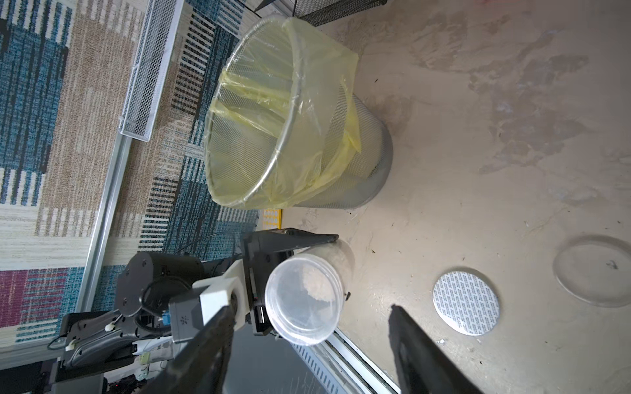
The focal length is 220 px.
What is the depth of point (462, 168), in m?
0.362
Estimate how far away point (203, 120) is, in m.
0.659
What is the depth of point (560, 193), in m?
0.283
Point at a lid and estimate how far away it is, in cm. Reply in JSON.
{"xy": [304, 300], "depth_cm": 15.4}
